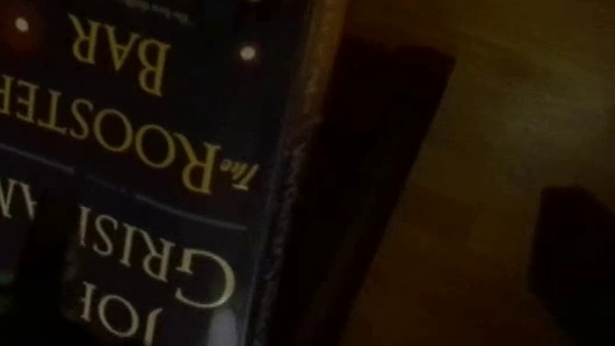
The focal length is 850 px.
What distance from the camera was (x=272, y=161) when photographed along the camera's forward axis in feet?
0.786

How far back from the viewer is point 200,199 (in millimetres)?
246

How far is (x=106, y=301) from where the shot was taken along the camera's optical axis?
0.270 metres

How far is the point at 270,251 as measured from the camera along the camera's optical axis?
0.258 m

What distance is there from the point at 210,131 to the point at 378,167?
57mm

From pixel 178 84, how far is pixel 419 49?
70 millimetres

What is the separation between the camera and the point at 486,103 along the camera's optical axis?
251 millimetres

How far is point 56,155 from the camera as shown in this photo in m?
0.257

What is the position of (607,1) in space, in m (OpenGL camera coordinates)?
(0.075, 0.044, -0.232)

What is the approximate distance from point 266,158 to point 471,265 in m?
0.075

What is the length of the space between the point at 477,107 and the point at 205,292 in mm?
95

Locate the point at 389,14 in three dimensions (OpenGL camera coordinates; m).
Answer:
(0.023, 0.045, -0.248)

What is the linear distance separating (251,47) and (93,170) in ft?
0.218

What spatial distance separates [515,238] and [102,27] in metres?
0.135

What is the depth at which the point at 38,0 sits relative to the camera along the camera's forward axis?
0.240m

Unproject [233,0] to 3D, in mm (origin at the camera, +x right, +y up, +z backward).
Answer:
(-19, 45, -221)

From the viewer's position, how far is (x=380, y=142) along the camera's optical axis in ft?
0.865

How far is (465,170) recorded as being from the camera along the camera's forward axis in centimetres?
26.0
